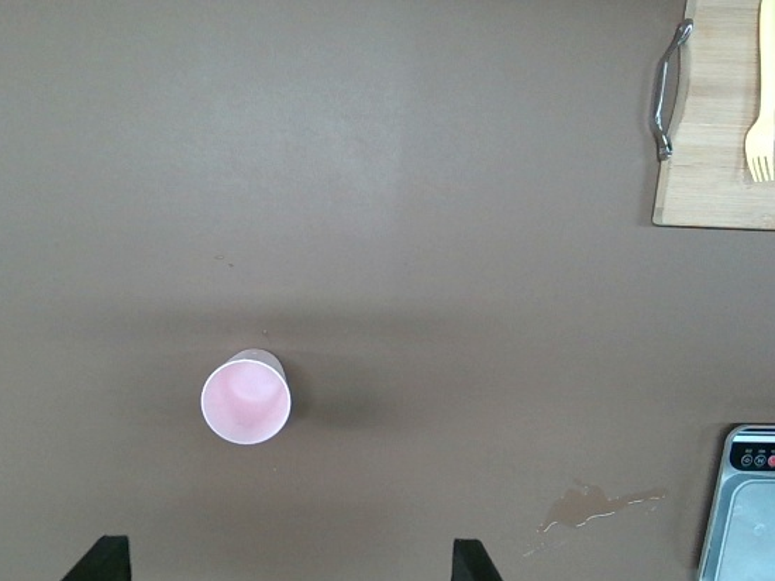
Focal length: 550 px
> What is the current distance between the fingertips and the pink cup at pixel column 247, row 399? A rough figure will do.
0.39 m
